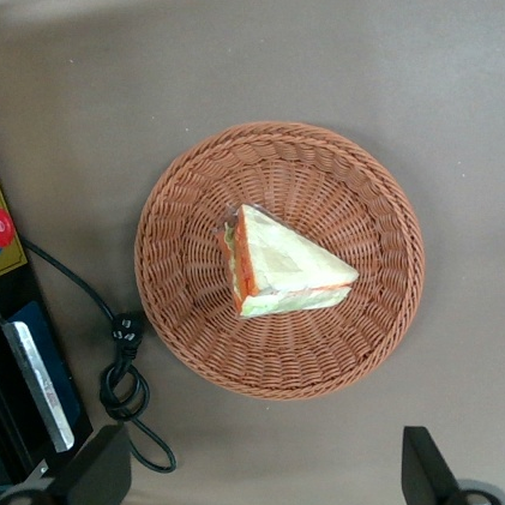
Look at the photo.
> Looking at the sandwich and the basket at pixel 302,170, which would measure shorter in length if you took a ruler to it?
The sandwich
> To get to the basket at pixel 302,170, what vertical direction in the photo does the sandwich need to move in?
Up
